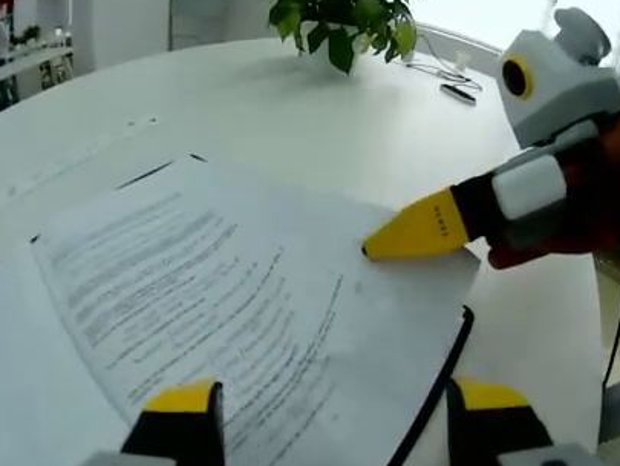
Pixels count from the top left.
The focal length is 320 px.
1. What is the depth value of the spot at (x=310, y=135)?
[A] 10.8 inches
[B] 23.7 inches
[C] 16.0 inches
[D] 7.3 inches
C
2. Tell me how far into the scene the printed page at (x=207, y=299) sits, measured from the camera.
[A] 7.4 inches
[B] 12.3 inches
A
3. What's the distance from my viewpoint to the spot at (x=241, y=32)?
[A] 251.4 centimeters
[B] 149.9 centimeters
A
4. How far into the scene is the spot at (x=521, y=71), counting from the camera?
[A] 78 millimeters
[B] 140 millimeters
B
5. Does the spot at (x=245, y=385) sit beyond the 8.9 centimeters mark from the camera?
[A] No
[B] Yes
B
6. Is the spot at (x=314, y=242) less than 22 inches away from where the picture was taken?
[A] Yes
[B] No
A
